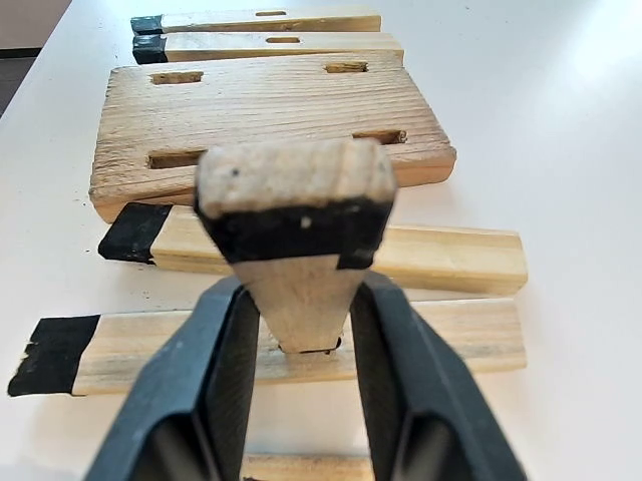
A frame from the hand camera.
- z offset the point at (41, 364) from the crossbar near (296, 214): 2.5 in.
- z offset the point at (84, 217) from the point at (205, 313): 4.0 in.
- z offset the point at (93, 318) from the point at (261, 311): 1.8 in.
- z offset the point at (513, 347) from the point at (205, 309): 2.0 in.
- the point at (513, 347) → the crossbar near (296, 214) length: 4.5 in.
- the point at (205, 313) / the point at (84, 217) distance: 5.9 in.
